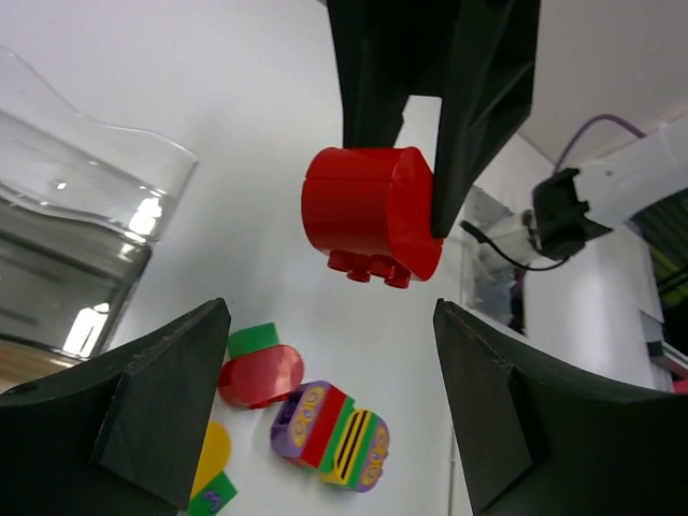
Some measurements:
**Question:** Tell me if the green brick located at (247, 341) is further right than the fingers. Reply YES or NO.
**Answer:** NO

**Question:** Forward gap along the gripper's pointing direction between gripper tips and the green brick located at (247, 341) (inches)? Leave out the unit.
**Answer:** 3.1

